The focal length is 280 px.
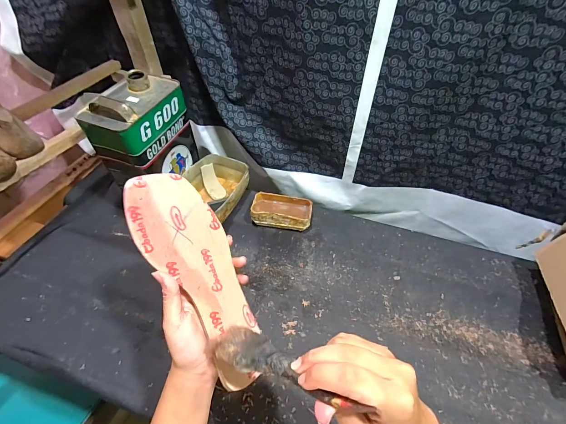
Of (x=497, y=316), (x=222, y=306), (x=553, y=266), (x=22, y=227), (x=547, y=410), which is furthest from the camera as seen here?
(x=22, y=227)

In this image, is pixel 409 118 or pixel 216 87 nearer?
pixel 409 118

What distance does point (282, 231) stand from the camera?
603mm

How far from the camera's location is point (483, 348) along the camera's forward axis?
480mm

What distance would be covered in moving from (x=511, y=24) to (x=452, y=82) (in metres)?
0.113

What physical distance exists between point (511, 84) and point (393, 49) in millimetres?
240

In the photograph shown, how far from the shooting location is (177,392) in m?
0.273

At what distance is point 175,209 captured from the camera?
0.292 m

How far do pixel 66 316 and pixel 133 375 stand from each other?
0.545 ft

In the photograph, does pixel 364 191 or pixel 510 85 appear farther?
pixel 364 191

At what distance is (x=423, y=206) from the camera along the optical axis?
83.3cm

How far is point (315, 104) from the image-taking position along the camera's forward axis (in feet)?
2.138

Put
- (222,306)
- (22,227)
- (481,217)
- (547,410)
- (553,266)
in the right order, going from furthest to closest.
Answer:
1. (481,217)
2. (22,227)
3. (553,266)
4. (547,410)
5. (222,306)

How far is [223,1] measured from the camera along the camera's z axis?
61.9 cm

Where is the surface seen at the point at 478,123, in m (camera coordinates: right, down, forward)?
(0.428, -0.195, 0.611)

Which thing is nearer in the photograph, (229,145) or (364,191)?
(364,191)

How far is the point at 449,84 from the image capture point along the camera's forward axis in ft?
1.832

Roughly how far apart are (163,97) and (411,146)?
21.78 inches

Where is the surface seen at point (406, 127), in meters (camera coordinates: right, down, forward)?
(0.279, -0.192, 0.633)

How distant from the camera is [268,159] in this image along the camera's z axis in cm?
78.6

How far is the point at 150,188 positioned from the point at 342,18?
477mm

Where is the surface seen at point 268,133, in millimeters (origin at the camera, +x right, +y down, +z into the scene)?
(-41, -218, 774)

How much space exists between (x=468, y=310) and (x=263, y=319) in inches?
14.91
